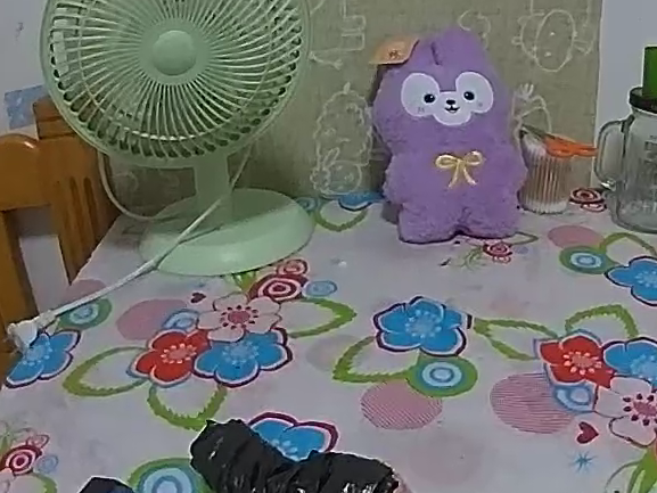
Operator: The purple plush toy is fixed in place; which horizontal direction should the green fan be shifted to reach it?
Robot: right
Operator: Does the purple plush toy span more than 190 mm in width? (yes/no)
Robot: No
